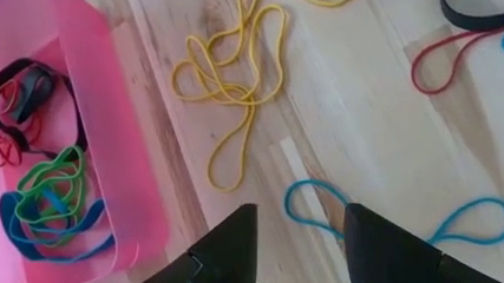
you're the gripper. is the translucent pink bin at (x=32, y=20) less than 80cm from your fingertips? Return a boolean.
Answer: True
